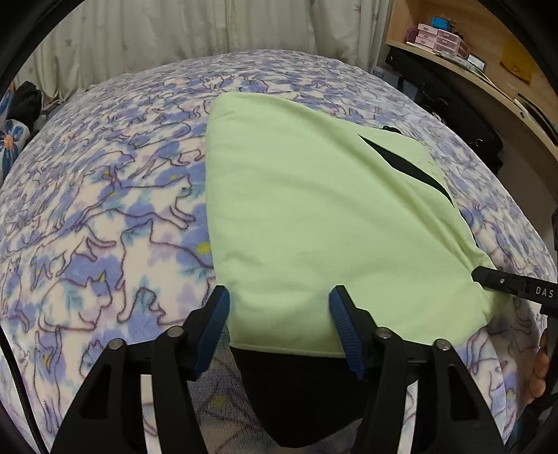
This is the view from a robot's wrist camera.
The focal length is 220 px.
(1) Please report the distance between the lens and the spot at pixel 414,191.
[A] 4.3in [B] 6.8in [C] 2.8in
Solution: [B]
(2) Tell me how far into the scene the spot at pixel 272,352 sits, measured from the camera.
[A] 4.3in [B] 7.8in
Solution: [A]
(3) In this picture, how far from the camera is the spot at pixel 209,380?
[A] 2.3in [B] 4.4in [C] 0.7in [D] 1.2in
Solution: [B]
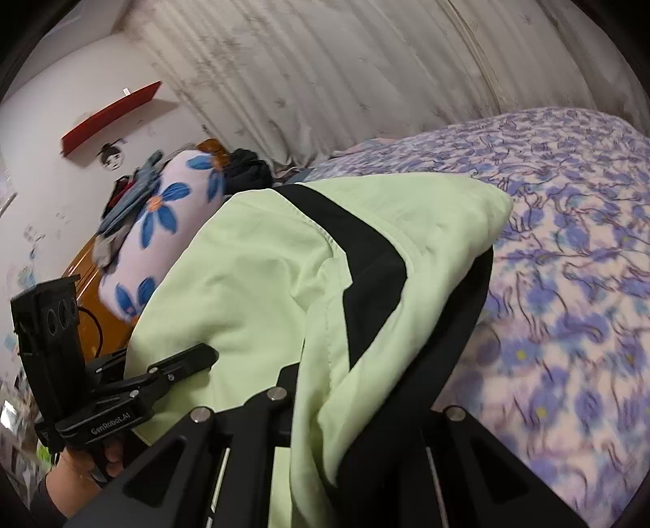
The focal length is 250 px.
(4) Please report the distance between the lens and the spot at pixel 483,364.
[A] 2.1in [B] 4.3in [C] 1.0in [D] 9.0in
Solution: [D]
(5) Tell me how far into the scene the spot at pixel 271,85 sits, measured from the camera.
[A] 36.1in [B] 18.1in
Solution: [A]
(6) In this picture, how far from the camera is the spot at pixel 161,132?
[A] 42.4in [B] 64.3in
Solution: [A]
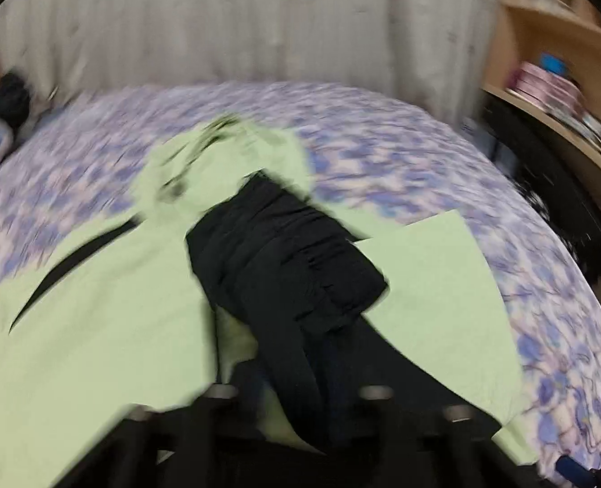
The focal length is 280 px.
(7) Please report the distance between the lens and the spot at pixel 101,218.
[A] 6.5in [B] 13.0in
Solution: [B]
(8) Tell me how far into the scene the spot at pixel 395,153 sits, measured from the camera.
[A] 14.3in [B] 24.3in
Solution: [B]
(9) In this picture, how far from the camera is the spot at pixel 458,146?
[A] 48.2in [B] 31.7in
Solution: [B]
